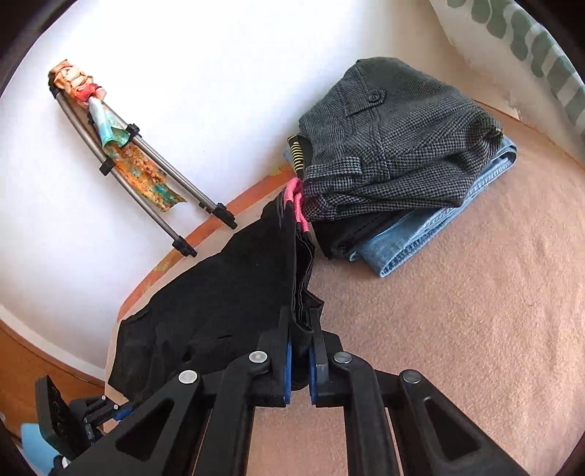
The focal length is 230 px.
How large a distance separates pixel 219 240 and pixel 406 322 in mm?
328

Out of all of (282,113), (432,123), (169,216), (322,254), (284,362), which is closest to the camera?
(284,362)

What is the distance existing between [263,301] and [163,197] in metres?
0.299

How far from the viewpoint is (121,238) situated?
1.467ft

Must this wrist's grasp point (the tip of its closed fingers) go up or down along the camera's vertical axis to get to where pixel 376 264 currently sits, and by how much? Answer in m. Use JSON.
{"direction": "up", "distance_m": 0.027}

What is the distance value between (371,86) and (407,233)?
212 millimetres

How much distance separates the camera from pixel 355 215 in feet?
0.636

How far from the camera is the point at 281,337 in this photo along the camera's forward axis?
88 millimetres

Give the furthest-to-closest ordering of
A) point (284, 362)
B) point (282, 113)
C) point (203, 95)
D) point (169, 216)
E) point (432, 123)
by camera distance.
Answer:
point (169, 216) > point (282, 113) > point (203, 95) > point (432, 123) > point (284, 362)

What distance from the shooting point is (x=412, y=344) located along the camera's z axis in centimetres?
14.5

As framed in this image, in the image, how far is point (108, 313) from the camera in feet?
2.087

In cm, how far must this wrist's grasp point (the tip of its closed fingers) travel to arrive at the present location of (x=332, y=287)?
9.1

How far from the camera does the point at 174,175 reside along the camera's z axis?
0.975 feet

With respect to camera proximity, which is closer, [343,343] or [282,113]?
[343,343]

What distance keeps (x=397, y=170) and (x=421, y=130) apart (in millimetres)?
49

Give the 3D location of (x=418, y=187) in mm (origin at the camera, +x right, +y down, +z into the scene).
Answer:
(97, -52, 153)

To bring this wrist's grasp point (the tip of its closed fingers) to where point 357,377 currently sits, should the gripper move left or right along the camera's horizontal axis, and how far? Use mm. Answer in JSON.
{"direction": "right", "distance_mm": 20}

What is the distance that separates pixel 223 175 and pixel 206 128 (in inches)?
4.18

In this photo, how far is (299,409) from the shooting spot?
15.9 cm

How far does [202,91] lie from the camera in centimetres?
29.1

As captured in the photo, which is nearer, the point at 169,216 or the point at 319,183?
the point at 319,183

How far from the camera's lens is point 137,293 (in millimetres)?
539

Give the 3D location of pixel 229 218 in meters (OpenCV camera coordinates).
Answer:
(-0.110, -0.059, 0.365)

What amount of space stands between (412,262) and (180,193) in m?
0.414

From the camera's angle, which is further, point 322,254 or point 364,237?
point 322,254

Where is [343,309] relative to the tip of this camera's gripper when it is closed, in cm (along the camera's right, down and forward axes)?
(4.2, 1.4, 6.5)

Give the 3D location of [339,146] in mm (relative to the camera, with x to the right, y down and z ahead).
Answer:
(42, -100, 191)
